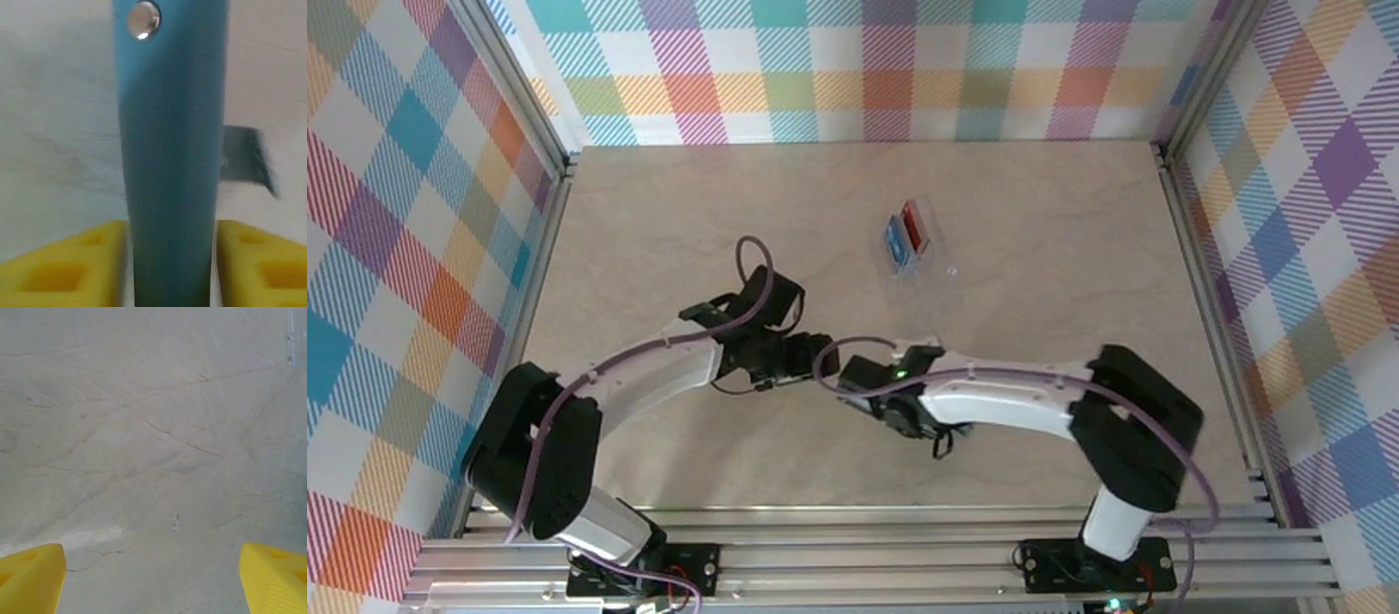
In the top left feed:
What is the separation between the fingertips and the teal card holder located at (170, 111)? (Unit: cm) Close to 4.6 centimeters.
